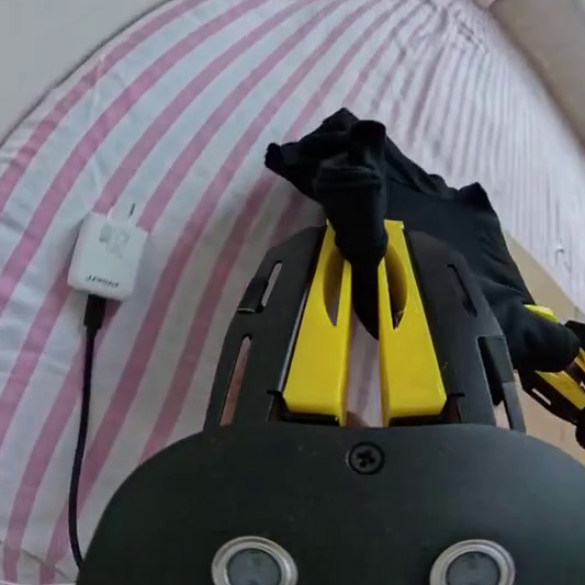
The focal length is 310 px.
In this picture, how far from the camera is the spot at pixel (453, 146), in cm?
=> Looks like 56.2 centimetres.
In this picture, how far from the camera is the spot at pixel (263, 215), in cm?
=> Looks like 35.7 centimetres.
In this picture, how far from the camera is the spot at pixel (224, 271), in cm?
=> Looks like 33.3 centimetres.
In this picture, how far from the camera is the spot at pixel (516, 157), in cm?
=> Looks like 71.1 centimetres.
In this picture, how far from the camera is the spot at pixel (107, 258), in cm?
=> Looks like 25.5 centimetres.
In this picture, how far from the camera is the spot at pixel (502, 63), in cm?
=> Looks like 79.9 centimetres.
